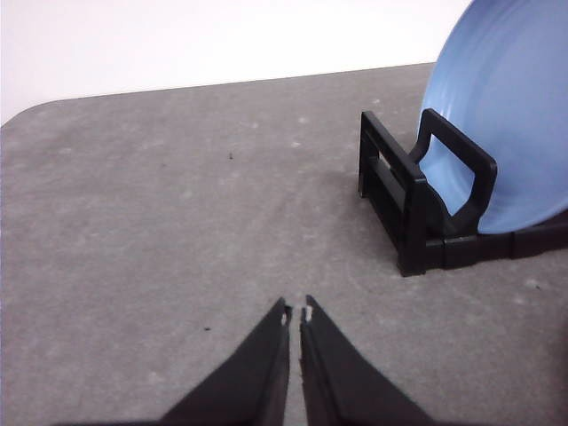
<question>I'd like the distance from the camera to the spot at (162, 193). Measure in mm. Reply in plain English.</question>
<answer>It's about 406 mm away.</answer>
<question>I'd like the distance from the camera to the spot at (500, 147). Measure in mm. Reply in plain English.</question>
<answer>Looks like 313 mm.</answer>
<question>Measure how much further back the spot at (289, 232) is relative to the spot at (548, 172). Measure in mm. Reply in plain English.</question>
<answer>About 70 mm.</answer>
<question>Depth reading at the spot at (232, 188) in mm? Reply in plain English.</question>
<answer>I'd estimate 405 mm.</answer>
